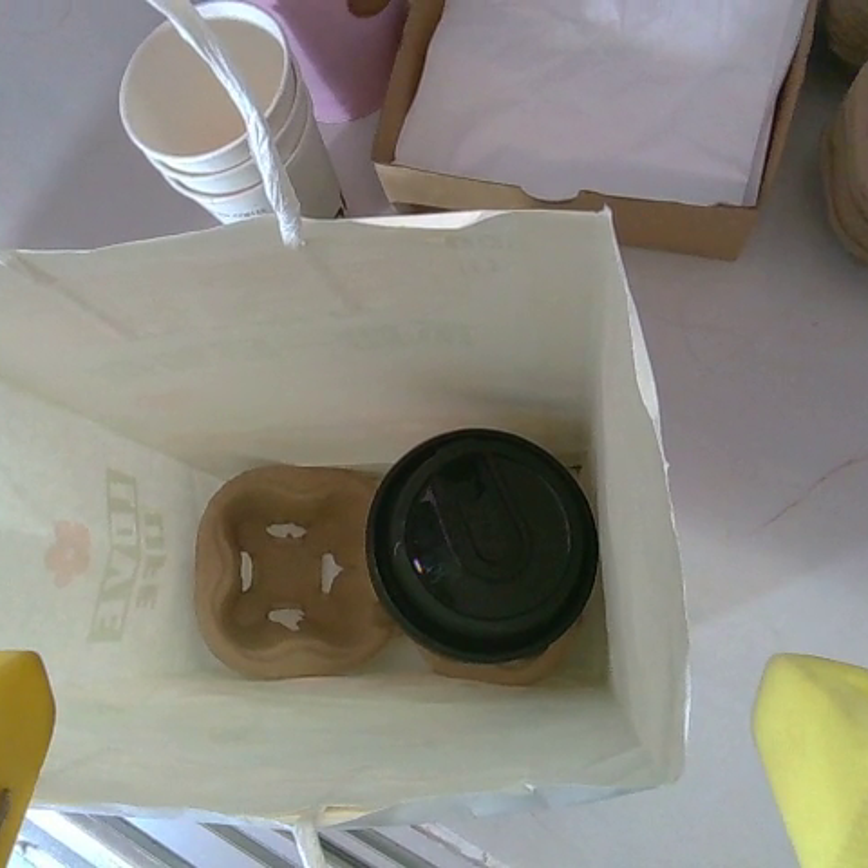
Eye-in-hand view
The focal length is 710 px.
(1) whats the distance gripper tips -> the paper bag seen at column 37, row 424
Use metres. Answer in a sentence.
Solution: The gap between the jaw tips and the paper bag seen at column 37, row 424 is about 0.220 metres.
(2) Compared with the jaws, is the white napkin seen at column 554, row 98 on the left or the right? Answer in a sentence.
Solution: The white napkin seen at column 554, row 98 is positioned to the gripper's right.
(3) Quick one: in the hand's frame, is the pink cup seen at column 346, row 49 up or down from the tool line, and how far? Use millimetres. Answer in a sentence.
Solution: For the arm to point straight at the pink cup seen at column 346, row 49, its up/down shift in the gripper frame is 88 millimetres up.
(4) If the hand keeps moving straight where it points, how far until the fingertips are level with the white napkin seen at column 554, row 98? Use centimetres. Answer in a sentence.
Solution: The white napkin seen at column 554, row 98 lies ahead of the gripper tips, along the gripper axis, by 39.2 centimetres.
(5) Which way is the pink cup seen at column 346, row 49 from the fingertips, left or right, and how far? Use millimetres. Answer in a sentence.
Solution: The left/right gap between the gripper fingers and the pink cup seen at column 346, row 49 measures 33 millimetres left.
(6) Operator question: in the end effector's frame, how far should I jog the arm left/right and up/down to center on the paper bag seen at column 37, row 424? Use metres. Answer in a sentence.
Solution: In the gripper's frame, pointing the fingers straight at the paper bag seen at column 37, row 424 calls for a shift of 0.136 metres left and 0.043 metres down.
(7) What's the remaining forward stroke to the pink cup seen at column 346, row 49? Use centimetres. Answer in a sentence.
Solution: Projected onto the approach axis, the distance from the fingertips to the pink cup seen at column 346, row 49 comes to 41.1 centimetres.
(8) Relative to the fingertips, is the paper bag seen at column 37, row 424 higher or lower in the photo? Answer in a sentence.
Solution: The paper bag seen at column 37, row 424 is higher in the photo.
